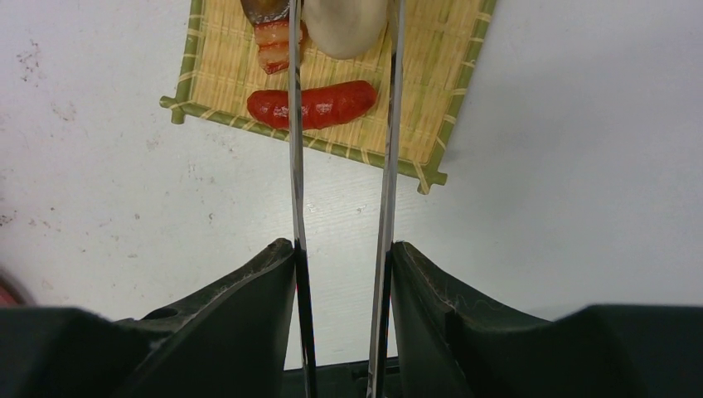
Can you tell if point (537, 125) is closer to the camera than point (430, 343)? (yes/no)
No
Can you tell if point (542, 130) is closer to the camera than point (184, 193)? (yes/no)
Yes
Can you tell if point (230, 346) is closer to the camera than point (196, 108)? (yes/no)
Yes
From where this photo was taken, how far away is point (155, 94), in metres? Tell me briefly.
Maybe 0.303 m.
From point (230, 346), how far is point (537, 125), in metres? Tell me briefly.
Straight line: 0.267 m.
